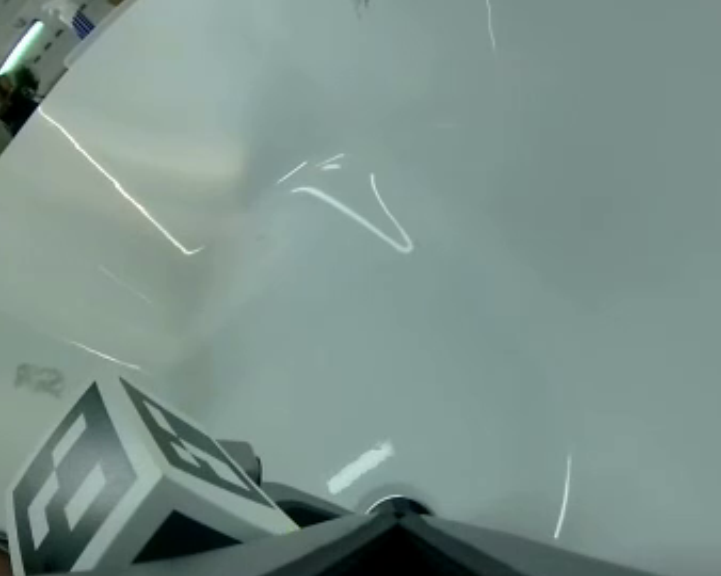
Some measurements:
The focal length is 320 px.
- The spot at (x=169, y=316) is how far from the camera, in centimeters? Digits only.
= 56.5
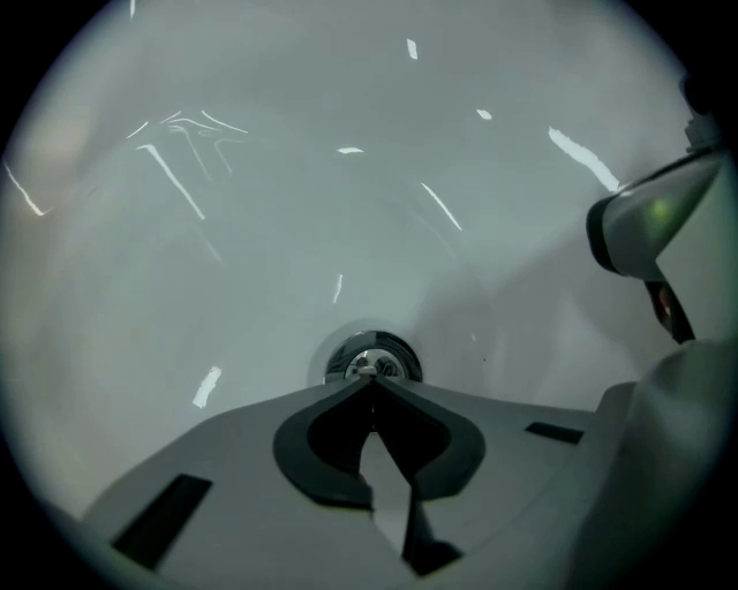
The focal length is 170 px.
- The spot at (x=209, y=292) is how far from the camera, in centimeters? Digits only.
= 10.7
